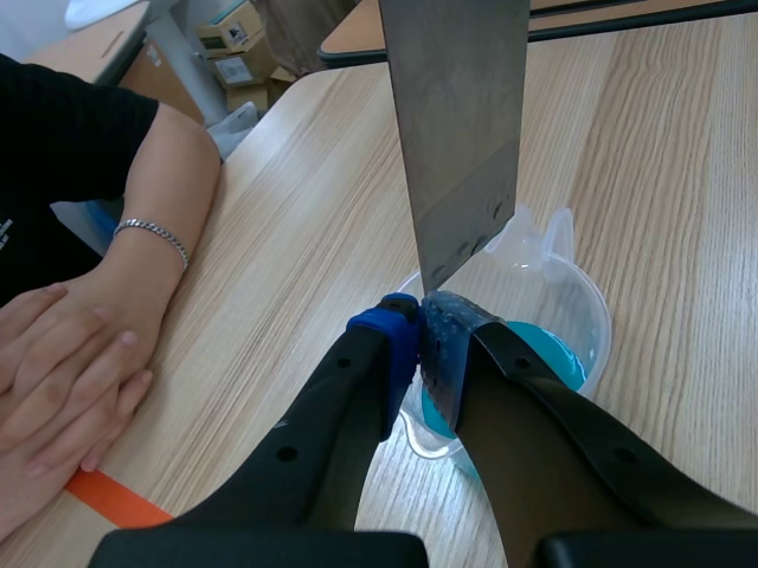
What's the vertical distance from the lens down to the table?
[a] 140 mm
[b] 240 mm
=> b
